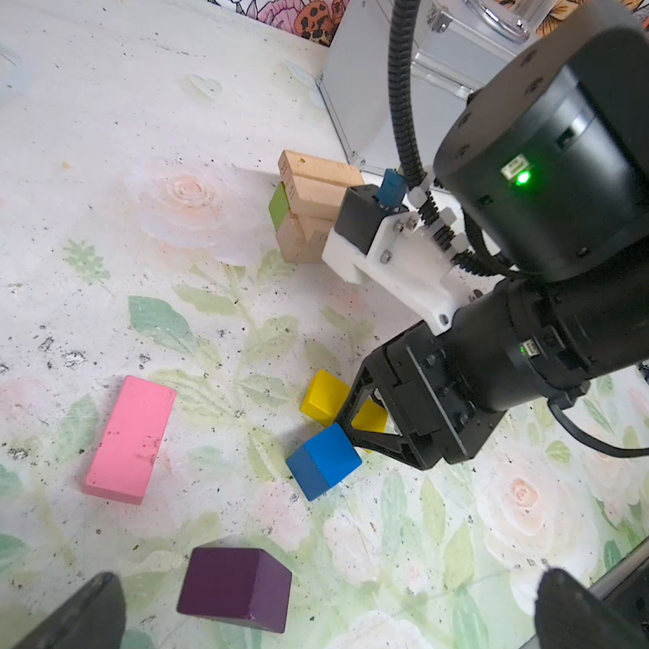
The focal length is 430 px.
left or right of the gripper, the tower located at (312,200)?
Left.

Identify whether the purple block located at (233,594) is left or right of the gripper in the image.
Left.

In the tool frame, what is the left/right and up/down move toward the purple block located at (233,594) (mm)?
Left by 47 mm and down by 102 mm.

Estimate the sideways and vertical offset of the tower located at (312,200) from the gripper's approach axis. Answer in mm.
Left by 12 mm and up by 39 mm.

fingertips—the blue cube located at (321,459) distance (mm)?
163 mm.

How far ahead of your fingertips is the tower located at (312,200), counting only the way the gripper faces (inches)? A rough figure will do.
11 in.

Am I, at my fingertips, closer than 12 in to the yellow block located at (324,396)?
Yes.

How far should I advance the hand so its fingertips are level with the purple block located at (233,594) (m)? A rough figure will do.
0.08 m.

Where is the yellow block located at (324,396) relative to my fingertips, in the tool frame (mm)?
Left by 4 mm, down by 72 mm and forward by 194 mm.

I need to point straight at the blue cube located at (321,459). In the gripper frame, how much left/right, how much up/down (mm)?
Left by 5 mm and down by 80 mm.

